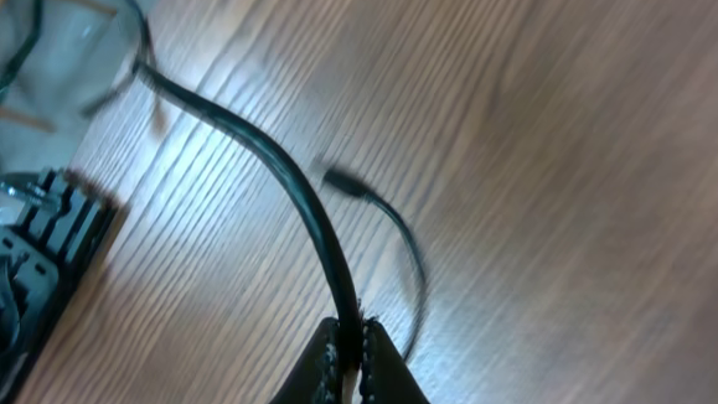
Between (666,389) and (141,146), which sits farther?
(141,146)

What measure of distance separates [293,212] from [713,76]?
280mm

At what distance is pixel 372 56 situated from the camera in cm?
28.0

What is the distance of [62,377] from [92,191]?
15.6 centimetres

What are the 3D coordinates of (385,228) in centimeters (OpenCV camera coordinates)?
(1.8, 1.8, 27.9)

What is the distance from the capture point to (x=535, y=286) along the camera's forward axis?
262 millimetres

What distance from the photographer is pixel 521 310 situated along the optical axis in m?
0.263

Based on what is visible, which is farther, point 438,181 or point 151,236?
point 151,236

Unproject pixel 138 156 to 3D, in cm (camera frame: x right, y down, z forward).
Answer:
(-17.4, -3.6, 31.5)

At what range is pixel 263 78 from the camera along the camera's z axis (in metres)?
0.295

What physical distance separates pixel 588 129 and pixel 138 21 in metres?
0.341

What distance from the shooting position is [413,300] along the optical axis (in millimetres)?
276

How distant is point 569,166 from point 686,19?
11.2 cm

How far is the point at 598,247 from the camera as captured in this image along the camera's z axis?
0.835 feet

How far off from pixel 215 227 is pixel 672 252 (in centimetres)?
30.7

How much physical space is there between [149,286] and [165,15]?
21.3 cm

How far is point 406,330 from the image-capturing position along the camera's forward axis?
277 millimetres

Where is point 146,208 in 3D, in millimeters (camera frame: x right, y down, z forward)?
(-166, 5, 314)

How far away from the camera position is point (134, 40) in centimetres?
31.5

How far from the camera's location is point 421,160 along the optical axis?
0.275 m

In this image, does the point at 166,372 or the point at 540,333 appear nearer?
the point at 540,333
